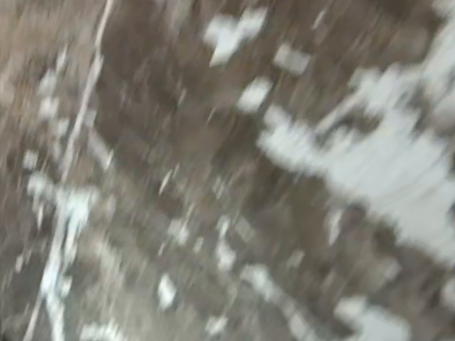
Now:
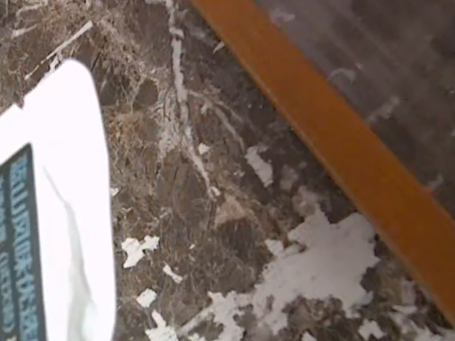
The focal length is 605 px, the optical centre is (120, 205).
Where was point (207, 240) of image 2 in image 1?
[342, 8]
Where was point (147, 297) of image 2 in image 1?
[254, 93]
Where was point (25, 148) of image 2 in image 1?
moved
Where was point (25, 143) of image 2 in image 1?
moved
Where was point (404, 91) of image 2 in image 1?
out of view
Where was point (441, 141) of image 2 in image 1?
out of view
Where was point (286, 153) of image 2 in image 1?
out of view
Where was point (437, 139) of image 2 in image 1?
out of view
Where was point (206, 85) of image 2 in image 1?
out of view
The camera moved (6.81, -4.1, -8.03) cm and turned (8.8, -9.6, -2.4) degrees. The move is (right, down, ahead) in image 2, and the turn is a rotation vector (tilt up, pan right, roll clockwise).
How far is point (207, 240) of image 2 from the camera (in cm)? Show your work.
Match in image 1: (342, 8)
Lens distortion: small, but non-square pixels can throw off triangulation
Depth by eye ≈ 27.1 cm
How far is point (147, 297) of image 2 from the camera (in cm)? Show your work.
Match in image 1: (254, 93)
Lens distortion: small, but non-square pixels can throw off triangulation
Depth by eye ≈ 27.9 cm
